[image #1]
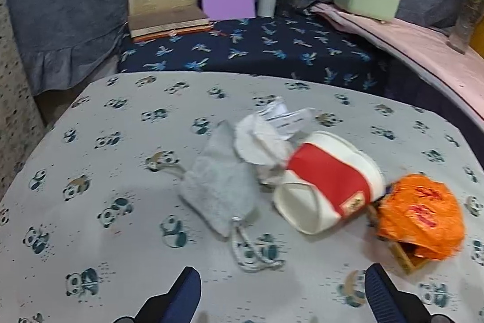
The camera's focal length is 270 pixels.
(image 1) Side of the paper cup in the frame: right.
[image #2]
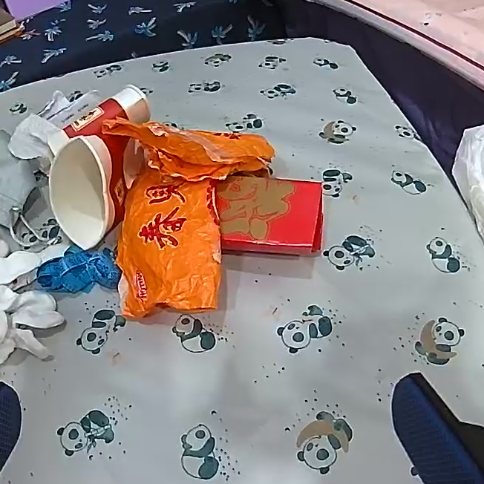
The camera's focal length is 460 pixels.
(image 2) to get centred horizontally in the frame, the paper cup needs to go right.
